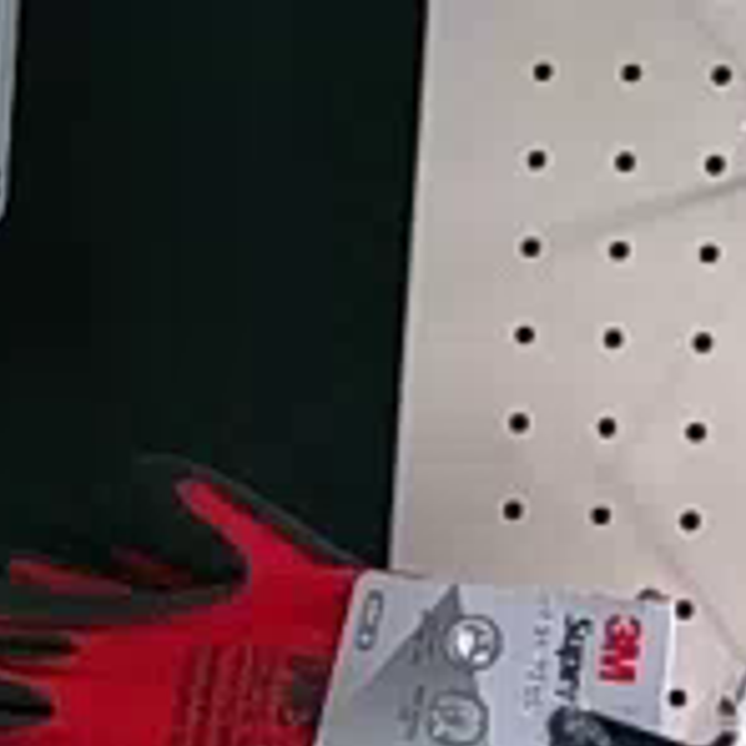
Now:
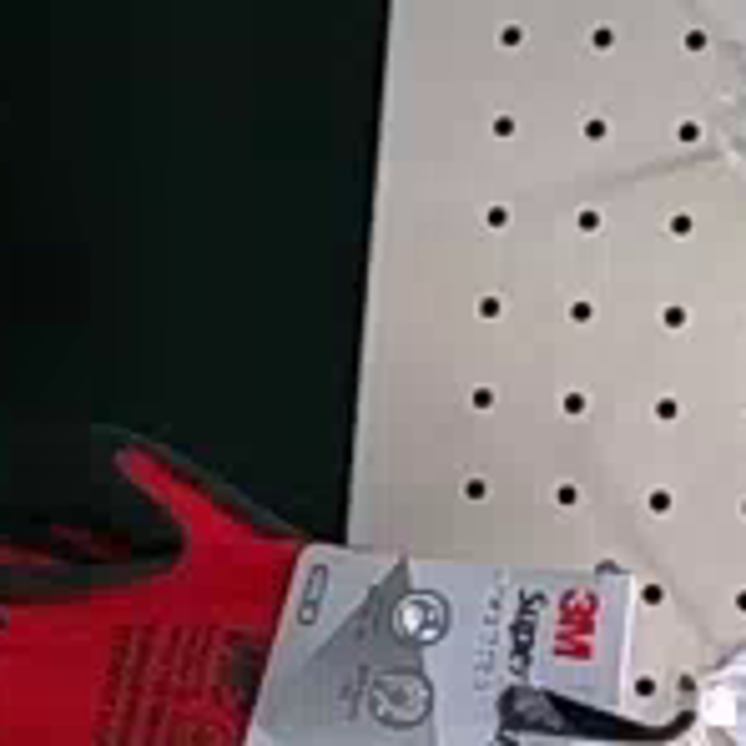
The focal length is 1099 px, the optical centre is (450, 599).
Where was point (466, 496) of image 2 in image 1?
[504, 517]
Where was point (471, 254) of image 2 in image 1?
[505, 283]
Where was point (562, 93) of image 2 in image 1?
[592, 126]
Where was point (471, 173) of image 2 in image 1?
[505, 205]
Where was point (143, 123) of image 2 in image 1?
[181, 150]
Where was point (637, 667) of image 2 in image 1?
[673, 684]
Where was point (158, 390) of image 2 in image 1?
[200, 410]
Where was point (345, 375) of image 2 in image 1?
[381, 395]
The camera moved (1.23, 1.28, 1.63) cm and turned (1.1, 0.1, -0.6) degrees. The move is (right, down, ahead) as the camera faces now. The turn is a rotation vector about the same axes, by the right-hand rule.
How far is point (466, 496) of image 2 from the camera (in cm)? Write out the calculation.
In image 1: (504, 517)
Lens distortion: small
With the camera's turn undone = (504, 517) rotated by (-1.1, -0.1, 0.6) degrees = (503, 539)
Shift in y = 539 - 496 = 43 px
Pixels from centre = 539 - 599 = -60 px
Depth = (focal length · move down - pixels from centre · move ahead) / shift = (1099 · 1.28 - (-60) · 1.63) / 43 = (1406.72 - (-97.8)) / 43 = 1504.52 / 43 = 35.0 cm
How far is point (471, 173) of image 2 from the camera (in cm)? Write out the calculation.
In image 1: (505, 205)
Lens distortion: small
With the camera's turn undone = (505, 205) rotated by (-1.1, -0.1, 0.6) degrees = (507, 229)
Shift in y = 229 - 173 = 56 px
Pixels from centre = 229 - 599 = -370 px
Depth = (focal length · move down - pixels from centre · move ahead) / shift = (1099 · 1.28 - (-370) · 1.63) / 56 = (1406.72 - (-603.1)) / 56 = 2009.82 / 56 = 35.9 cm
